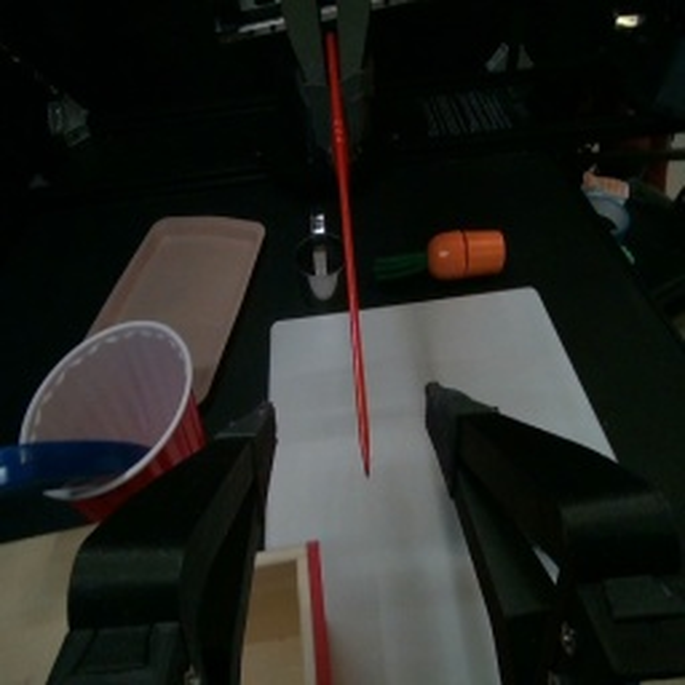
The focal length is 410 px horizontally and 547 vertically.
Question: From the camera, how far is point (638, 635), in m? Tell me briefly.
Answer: The z-distance from the camera to point (638, 635) is 0.069 m.

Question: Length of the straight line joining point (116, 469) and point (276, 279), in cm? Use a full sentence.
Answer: The real-world distance between point (116, 469) and point (276, 279) is approximately 28.4 cm.

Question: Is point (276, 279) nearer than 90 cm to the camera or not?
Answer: Yes.

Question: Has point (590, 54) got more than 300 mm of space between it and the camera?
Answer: Yes.

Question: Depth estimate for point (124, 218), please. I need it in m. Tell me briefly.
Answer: Point (124, 218) has a depth from the camera of 0.570 m.

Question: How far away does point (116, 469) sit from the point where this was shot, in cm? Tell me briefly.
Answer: The distance from the camera to point (116, 469) is 21.7 cm.

